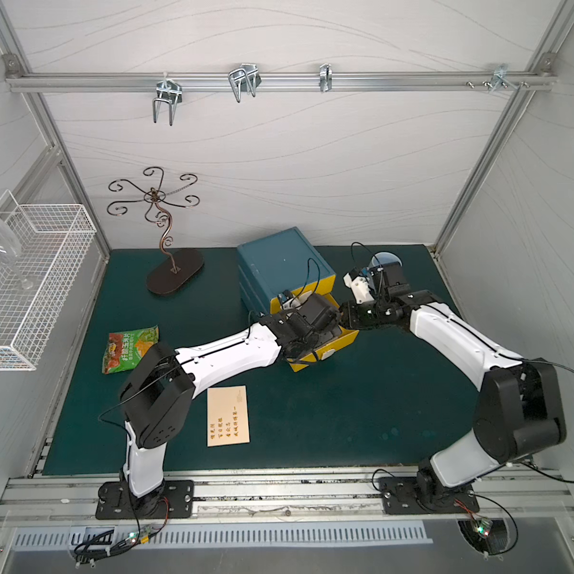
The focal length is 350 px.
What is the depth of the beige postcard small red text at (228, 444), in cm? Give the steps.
Real span ~ 9.8 cm
Edges: (207, 447), (248, 441)
Span in the image = sqrt((248 - 207)**2 + (447 - 441)**2) = 41 px
Depth = focal length * real span / span in the image = 350 * 9.8 / 41 = 83.7 cm
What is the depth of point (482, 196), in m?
1.057
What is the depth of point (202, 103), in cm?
87.9
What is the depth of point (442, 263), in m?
1.274
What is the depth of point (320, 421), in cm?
86.5
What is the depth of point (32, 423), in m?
0.858
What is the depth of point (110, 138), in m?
0.953
